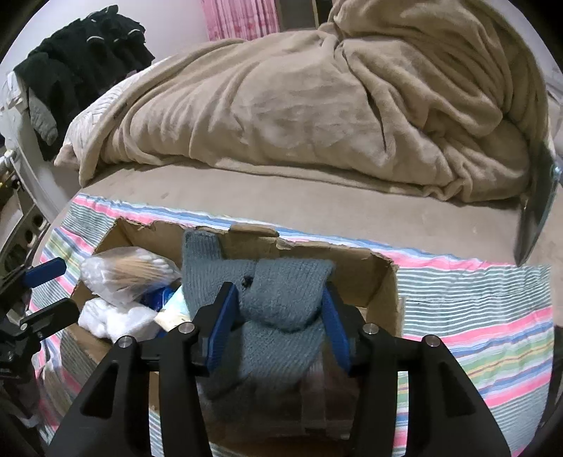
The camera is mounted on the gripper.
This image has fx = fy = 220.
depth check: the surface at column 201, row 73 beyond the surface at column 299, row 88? yes
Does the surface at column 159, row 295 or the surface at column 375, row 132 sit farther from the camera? the surface at column 375, row 132
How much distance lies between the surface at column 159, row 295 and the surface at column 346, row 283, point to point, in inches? 6.1 inches
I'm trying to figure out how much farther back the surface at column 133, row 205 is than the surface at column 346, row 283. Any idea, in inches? 5.6 inches
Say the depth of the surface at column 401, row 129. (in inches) 8.9 inches
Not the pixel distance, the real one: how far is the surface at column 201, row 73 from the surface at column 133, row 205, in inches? 12.5 inches
